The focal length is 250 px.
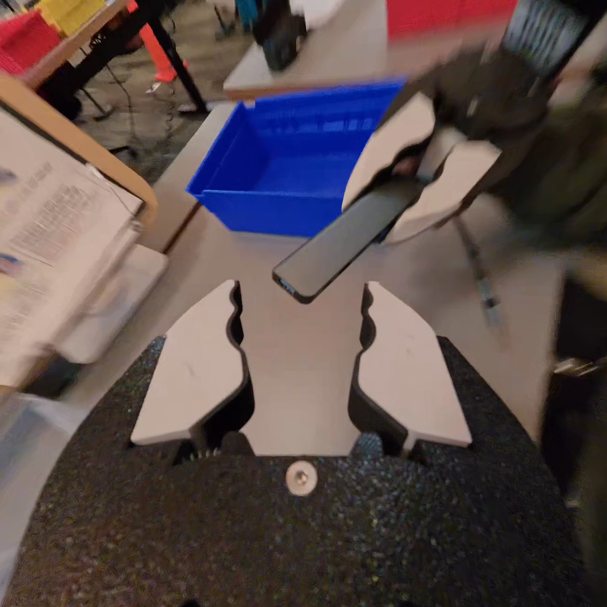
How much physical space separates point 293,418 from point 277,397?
0.105 ft

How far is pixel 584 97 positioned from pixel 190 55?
3.749 metres

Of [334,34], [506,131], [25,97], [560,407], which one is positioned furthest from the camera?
[334,34]

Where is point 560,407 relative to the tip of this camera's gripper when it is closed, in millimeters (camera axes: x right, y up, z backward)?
(263, -118, -118)

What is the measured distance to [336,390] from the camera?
0.998ft

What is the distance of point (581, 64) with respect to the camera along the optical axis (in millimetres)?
389

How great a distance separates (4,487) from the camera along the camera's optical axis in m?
0.356

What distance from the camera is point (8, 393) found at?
11.83 inches

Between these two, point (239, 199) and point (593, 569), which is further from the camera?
point (239, 199)

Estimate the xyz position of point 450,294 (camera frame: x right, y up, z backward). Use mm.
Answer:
(184, 11, -317)

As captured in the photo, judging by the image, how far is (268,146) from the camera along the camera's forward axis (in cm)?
50.0

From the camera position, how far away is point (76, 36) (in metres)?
1.145

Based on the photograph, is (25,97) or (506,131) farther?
(25,97)

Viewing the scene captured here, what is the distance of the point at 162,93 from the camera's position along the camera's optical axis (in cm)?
257.9

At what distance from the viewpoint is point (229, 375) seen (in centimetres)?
7.4

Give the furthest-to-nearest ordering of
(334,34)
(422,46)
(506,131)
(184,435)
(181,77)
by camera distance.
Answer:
(181,77), (334,34), (422,46), (506,131), (184,435)

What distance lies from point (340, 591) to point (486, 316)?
1.092ft

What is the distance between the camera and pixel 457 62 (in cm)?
17.8

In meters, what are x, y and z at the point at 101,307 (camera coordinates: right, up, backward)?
(-0.361, -0.007, -0.455)

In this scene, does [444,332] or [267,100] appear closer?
[444,332]

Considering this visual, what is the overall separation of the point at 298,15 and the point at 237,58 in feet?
8.336

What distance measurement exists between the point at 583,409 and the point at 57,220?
63.4 centimetres

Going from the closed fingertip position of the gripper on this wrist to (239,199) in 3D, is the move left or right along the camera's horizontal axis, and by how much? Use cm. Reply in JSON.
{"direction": "left", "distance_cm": 9.0}

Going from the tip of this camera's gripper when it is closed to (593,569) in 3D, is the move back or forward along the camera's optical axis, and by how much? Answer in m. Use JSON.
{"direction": "forward", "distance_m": 0.063}

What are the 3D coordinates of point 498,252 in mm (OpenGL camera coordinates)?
(247, 64, -323)

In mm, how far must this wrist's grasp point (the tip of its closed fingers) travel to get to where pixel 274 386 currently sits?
219
